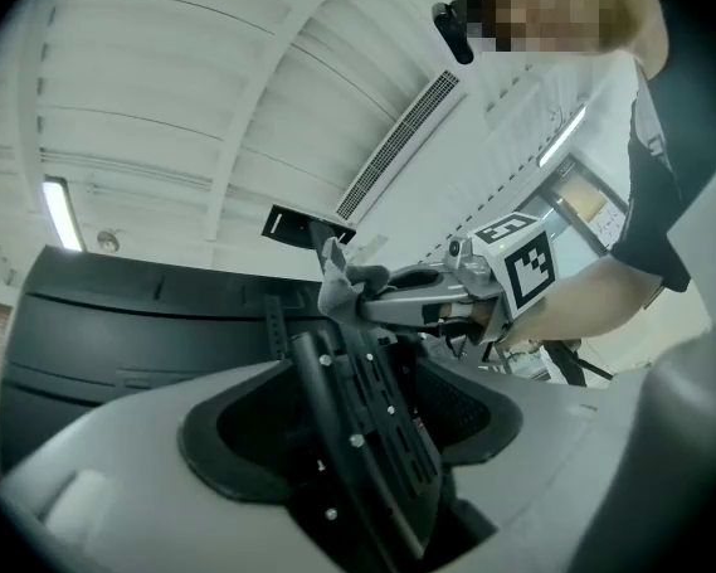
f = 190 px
### Based on this photo, what's the distance between the cloth located at (347, 282) and point (413, 119)? Tell me briefly.
145.7 cm or so.

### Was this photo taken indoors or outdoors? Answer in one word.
Indoors

### Which is closer to the camera if you compare point (316, 192) and point (507, 321)? Answer in a sentence.
Point (507, 321) is the nearer one.

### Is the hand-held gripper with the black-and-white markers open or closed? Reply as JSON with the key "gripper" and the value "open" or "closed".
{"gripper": "closed"}

### What's the depth of the cloth located at (347, 282) in this frame? Answer in a sentence.
The cloth located at (347, 282) sits about 15.4 cm away.

### What's the camera's distance to point (342, 369)? Answer in a sentence.
It's 27.7 cm away.

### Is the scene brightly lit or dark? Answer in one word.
Bright

